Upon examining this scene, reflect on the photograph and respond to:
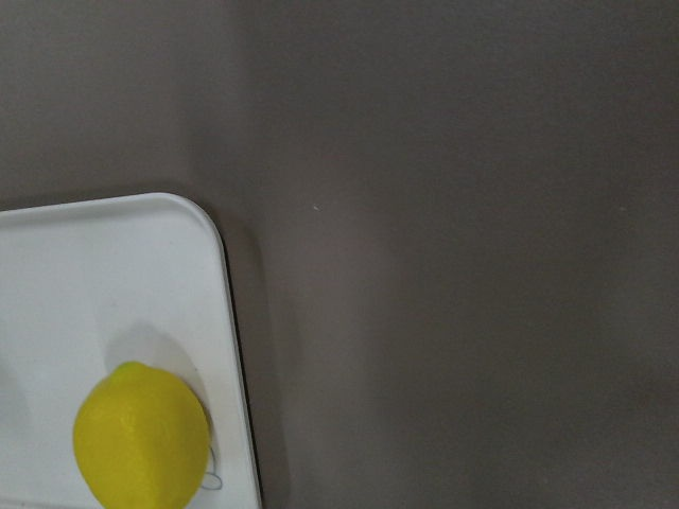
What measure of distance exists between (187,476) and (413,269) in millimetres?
162

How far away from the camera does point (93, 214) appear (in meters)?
0.295

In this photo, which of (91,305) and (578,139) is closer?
(578,139)

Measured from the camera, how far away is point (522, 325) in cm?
23.8

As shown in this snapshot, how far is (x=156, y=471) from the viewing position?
0.246m

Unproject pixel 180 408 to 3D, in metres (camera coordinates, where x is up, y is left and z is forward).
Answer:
(-0.085, 0.088, 0.269)

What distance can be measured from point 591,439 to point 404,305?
111mm

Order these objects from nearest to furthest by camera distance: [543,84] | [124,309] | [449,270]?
[543,84] → [449,270] → [124,309]

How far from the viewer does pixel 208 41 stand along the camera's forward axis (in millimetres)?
256

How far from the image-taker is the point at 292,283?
26.8 cm

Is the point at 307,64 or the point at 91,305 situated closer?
the point at 307,64

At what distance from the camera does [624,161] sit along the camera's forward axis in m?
0.212

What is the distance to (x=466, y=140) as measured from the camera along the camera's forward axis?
0.229 meters

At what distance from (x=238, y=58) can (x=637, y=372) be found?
247mm

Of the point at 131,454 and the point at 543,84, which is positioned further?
the point at 131,454

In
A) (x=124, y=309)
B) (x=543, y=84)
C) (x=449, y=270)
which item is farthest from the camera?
(x=124, y=309)

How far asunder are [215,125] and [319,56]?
67 millimetres

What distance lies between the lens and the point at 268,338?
10.97 inches

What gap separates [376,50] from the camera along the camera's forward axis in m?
0.233

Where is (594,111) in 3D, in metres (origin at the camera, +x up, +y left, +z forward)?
(0.061, -0.110, 0.212)

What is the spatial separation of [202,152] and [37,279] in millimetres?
150

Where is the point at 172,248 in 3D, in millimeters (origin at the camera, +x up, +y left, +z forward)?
(2, 98, 285)

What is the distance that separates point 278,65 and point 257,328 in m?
0.142
